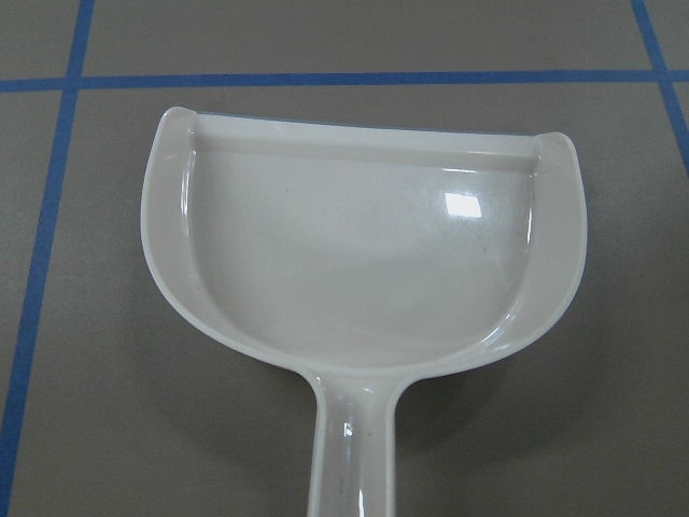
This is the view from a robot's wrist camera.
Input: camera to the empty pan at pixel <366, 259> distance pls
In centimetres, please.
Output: 27.0
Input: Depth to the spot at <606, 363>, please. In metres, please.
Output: 0.266
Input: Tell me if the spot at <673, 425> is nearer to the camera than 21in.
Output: Yes.
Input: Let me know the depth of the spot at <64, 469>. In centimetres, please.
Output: 24.0
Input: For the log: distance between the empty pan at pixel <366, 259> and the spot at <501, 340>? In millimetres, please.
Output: 80
